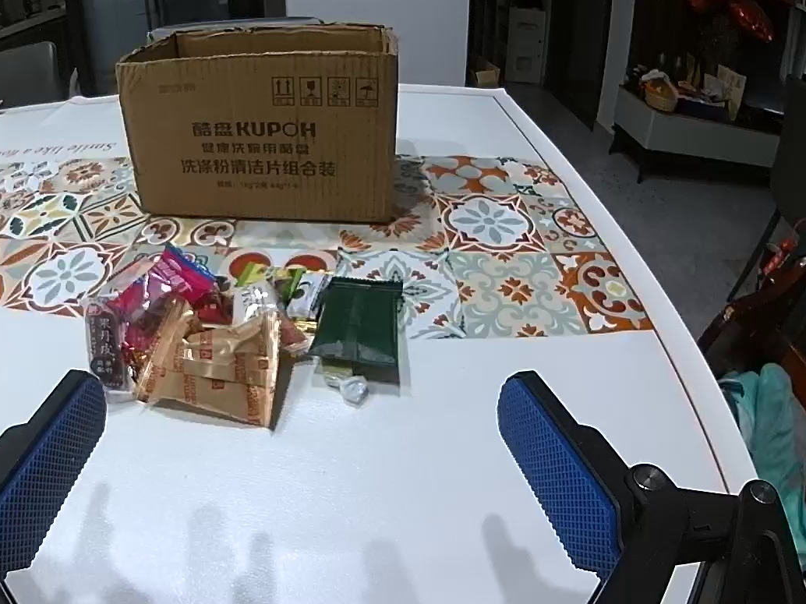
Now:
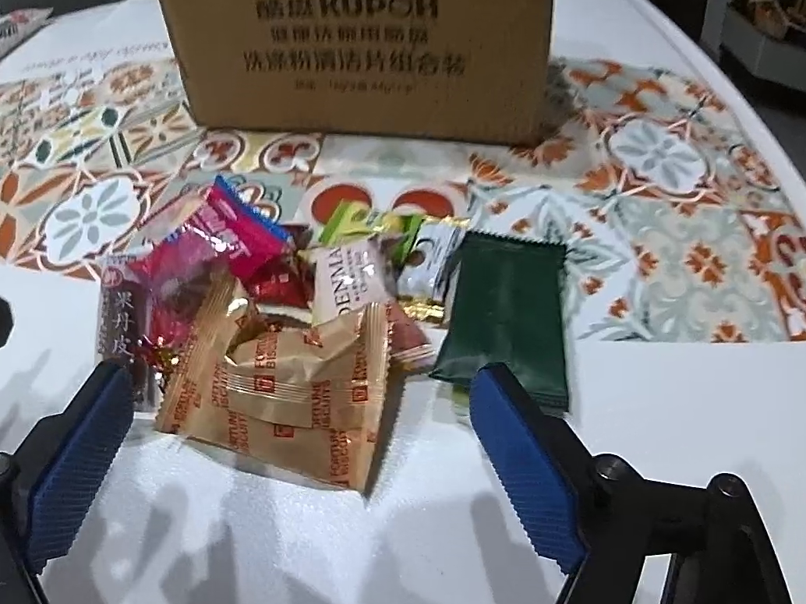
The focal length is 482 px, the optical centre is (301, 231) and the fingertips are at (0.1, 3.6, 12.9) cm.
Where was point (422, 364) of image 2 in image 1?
[302, 352]
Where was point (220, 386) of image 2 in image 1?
[179, 358]
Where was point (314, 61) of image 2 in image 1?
[231, 167]
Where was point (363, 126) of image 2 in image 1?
[265, 213]
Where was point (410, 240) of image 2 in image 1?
[294, 283]
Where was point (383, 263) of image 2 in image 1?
[277, 294]
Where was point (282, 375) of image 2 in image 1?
[216, 349]
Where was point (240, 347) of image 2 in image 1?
[190, 336]
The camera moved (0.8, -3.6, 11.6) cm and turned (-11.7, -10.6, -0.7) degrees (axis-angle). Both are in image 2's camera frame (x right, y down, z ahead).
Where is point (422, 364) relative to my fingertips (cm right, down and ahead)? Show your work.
Same point in image 1: (302, 352)
Lens distortion: small
Without the rotation = (302, 352) rotated by (11.7, 10.6, 0.7) degrees = (390, 253)
Disparity in y = 253 - 364 = -111 px
Pixels from centre = 253 - 231 = 22 px
Depth = (focal length * move down - pixels from centre * move ahead) / disparity = (482 * (-3.6) - 22 * 11.6) / (-111) = (-1735.2 - 255.2) / (-111) = -1990.4 / (-111) = 17.9 cm
Right of the camera ≈ 4.7 cm
Down from the camera ≈ 5.2 cm
From the fingertips = (right, down, depth) - fingertips = (4.7, 5.2, 17.9) - (0.1, 3.6, 12.9) = (4.6, 1.6, 5.0) cm
Would closing now pinch that exact spot? no
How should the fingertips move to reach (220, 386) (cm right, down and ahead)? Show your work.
Same point in image 1: (179, 358)
Lens distortion: small
Without the rotation = (179, 358) rotated by (11.7, 10.6, 0.7) degrees = (272, 254)
Disparity in y = 254 - 386 = -132 px
Pixels from centre = 254 - 231 = 23 px
Depth = (focal length * move down - pixels from centre * move ahead) / disparity = (482 * (-3.6) - 23 * 11.6) / (-132) = (-1735.2 - 266.8) / (-132) = -2002 / (-132) = 15.2 cm
Right of the camera ≈ -2.7 cm
Down from the camera ≈ 5.2 cm
From the fingertips = (right, down, depth) - fingertips = (-2.7, 5.2, 15.2) - (0.1, 3.6, 12.9) = (-2.8, 1.6, 2.3) cm
Would closing now pinch that exact spot? no
